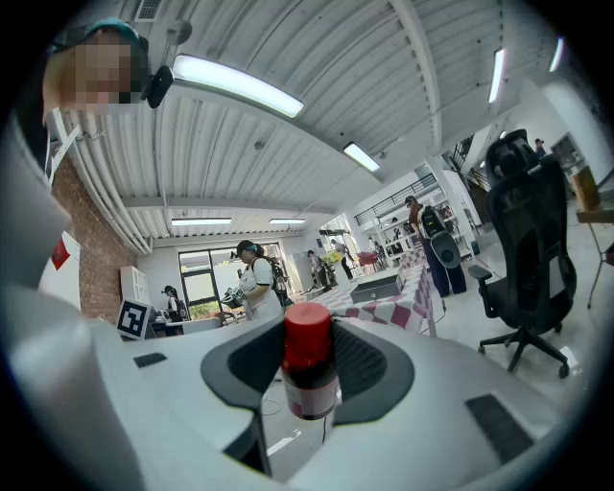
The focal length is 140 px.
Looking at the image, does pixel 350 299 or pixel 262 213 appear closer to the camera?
pixel 350 299

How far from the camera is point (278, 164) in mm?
2394

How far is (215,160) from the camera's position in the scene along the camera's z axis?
71.49 inches

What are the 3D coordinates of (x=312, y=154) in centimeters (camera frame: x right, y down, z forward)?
(10.0, -158.2, 239.6)

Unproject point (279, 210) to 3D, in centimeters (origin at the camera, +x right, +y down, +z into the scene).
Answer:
(-69.4, -80.4, 362.1)

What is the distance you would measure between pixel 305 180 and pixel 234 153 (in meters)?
1.660

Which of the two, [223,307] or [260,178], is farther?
[223,307]

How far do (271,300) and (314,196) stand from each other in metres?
3.228

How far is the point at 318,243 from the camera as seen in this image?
5.066 metres

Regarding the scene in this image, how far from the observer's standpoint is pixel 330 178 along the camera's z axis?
3306 mm

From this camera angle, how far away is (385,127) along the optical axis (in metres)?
2.040

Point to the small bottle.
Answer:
(309, 384)

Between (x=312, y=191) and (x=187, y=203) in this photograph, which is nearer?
(x=187, y=203)

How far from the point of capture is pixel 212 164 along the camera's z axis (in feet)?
6.094

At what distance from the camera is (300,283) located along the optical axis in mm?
4515

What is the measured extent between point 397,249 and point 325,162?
344.2 cm

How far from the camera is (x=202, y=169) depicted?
6.093 feet

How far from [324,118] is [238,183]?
1880mm
